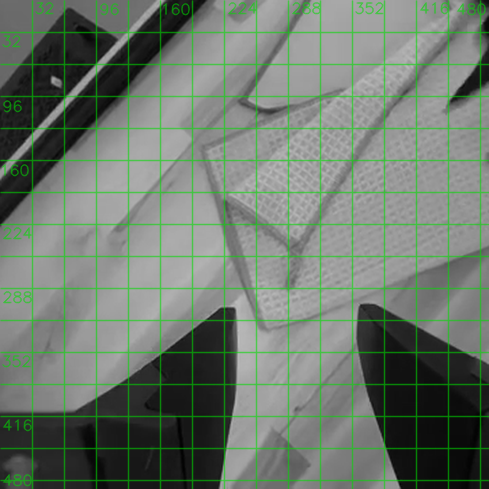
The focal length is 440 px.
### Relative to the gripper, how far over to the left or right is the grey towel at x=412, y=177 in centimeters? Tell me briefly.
Approximately 12.3 centimeters to the right.

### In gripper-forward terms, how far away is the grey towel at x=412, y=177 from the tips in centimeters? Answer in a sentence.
The grey towel at x=412, y=177 is 27.6 centimeters ahead.

